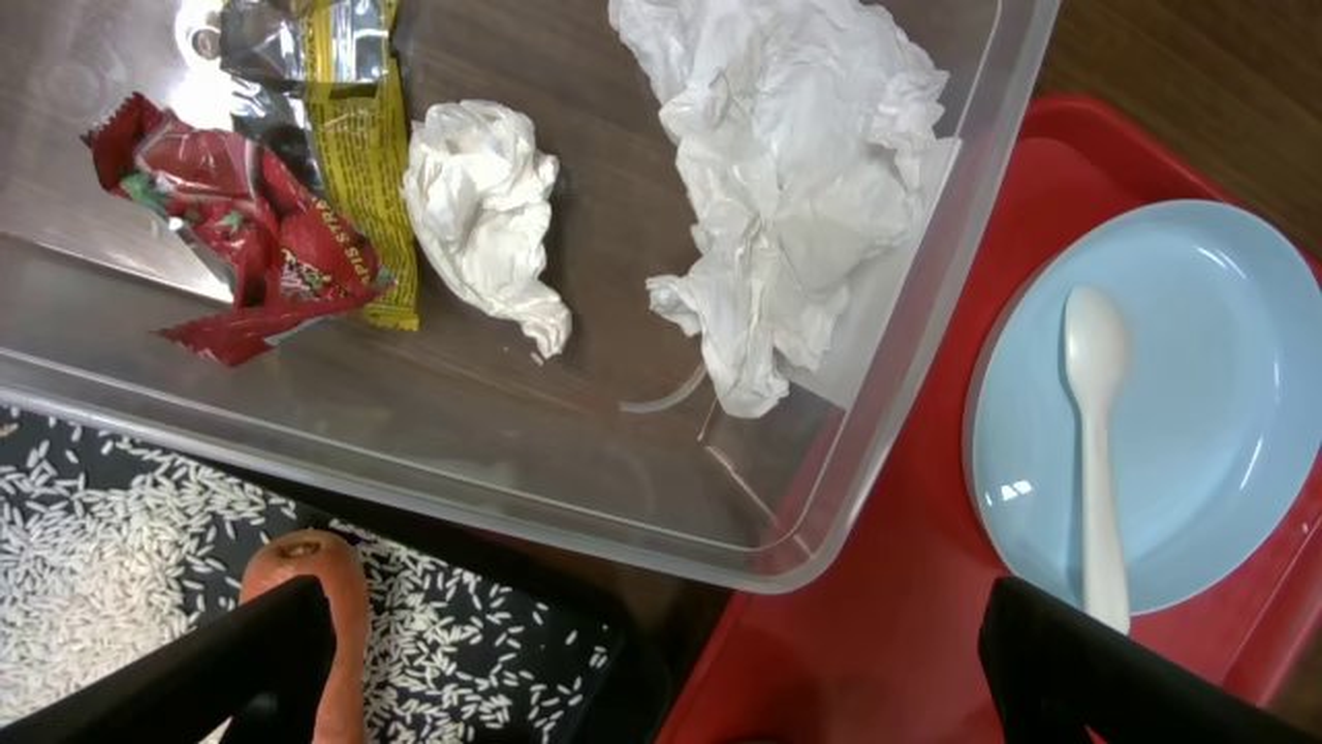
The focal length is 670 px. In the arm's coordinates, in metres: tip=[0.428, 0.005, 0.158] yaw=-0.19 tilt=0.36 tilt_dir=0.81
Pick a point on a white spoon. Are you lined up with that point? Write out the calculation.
White spoon: pixel (1095, 327)
Where the gripper would land: (573, 395)
Offset right in the image ≈ 0.223 m
Offset up in the image ≈ 0.025 m
Image right, in the arm's axes = (cos(yaw), sin(yaw)) = (cos(-0.19), sin(-0.19)) = (0.982, -0.189)
Image up, in the arm's axes = (-sin(yaw), cos(yaw)) = (0.189, 0.982)
Move = offset right * image right + offset up * image up = 0.223 * (0.982, -0.189) + 0.025 * (0.189, 0.982) = (0.224, -0.018) m
Target = tip + move = (0.428, 0.005) + (0.224, -0.018) = (0.652, -0.013) m
Distance to move = sqrt(0.224^2 + (-0.018)^2) = 0.225 m
Lined up (within 0.02 m)? 0.225 >= 0.02, so no
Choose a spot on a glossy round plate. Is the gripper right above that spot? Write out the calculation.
Glossy round plate: pixel (1209, 282)
Where the gripper would land: (573, 395)
Offset right in the image ≈ 0.287 m
Offset up in the image ≈ 0.044 m
Image right, in the arm's axes = (cos(yaw), sin(yaw)) = (cos(-0.19), sin(-0.19)) = (0.982, -0.189)
Image up, in the arm's axes = (-sin(yaw), cos(yaw)) = (0.189, 0.982)
Move = offset right * image right + offset up * image up = 0.287 * (0.982, -0.189) + 0.044 * (0.189, 0.982) = (0.290, -0.011) m
Target = tip + move = (0.428, 0.005) + (0.290, -0.011) = (0.718, -0.006) m
Distance to move = sqrt(0.290^2 + (-0.011)^2) = 0.290 m
Lined up (within 0.02 m)? 0.290 >= 0.02, so no
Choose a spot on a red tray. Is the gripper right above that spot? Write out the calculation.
Red tray: pixel (837, 662)
Where the gripper would land: (573, 395)
Offset right in the image ≈ 0.117 m
Offset up in the image ≈ -0.127 m
Image right, in the arm's axes = (cos(yaw), sin(yaw)) = (cos(-0.19), sin(-0.19)) = (0.982, -0.189)
Image up, in the arm's axes = (-sin(yaw), cos(yaw)) = (0.189, 0.982)
Move = offset right * image right + offset up * image up = 0.117 * (0.982, -0.189) + (-0.127) * (0.189, 0.982) = (0.091, -0.147) m
Target = tip + move = (0.428, 0.005) + (0.091, -0.147) = (0.519, -0.142) m
Distance to move = sqrt(0.091^2 + (-0.147)^2) = 0.173 m
Lined up (within 0.02 m)? 0.173 >= 0.02, so no
